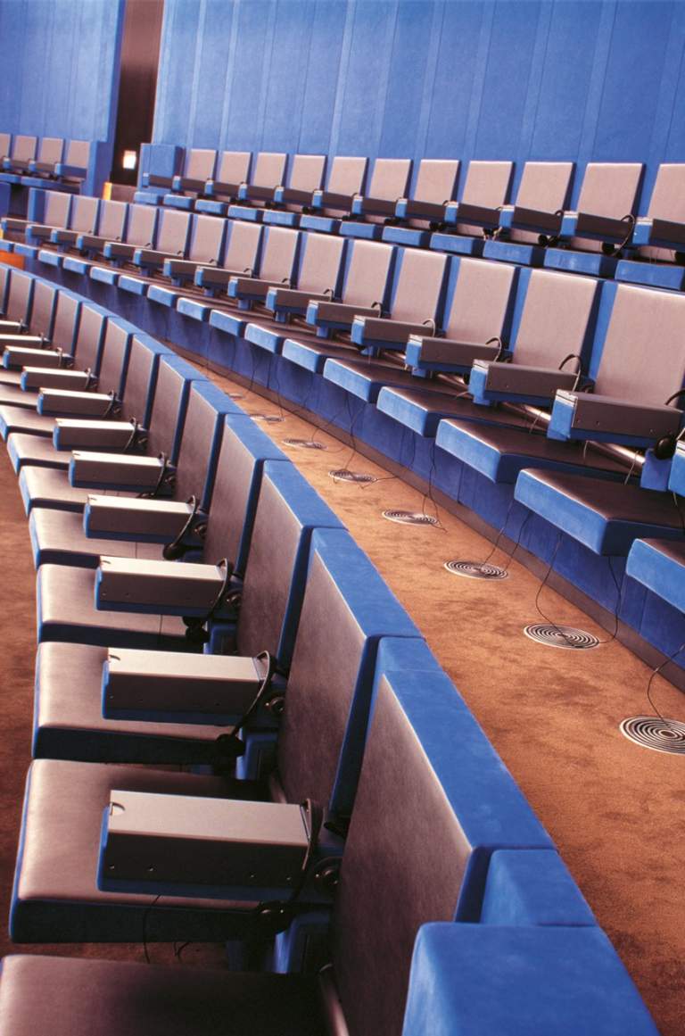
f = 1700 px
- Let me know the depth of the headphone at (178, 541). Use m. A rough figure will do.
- 4.43 m
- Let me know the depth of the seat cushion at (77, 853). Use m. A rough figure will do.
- 3.10 m
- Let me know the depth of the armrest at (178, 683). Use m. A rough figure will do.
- 3.43 m
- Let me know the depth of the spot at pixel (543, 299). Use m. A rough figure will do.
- 5.84 m
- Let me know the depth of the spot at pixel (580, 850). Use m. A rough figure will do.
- 3.87 m
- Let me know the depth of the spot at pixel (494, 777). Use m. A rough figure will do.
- 2.61 m
